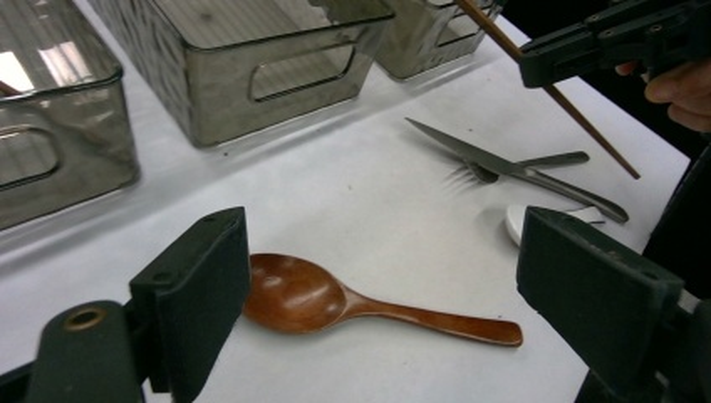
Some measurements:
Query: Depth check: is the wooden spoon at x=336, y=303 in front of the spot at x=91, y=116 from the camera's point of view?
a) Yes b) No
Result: b
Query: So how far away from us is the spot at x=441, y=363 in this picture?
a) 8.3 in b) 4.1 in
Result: a
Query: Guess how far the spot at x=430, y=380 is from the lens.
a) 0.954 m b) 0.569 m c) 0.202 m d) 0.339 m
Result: c
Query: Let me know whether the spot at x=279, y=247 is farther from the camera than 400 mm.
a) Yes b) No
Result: b
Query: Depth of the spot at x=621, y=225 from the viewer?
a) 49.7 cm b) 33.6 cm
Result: b
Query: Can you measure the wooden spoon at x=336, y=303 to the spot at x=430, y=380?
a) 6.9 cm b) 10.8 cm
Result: a
